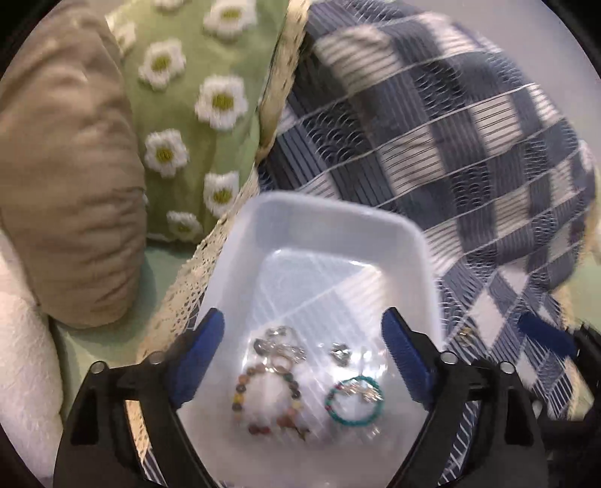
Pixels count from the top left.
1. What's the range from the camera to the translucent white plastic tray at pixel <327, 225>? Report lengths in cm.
27.1 cm
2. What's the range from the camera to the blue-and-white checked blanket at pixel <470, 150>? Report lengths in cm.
21.9 cm
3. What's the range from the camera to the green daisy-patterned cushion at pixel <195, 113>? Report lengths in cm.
15.2 cm
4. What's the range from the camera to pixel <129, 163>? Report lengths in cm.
10.8 cm
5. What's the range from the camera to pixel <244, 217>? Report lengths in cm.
23.2 cm
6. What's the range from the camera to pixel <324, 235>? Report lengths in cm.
28.0 cm
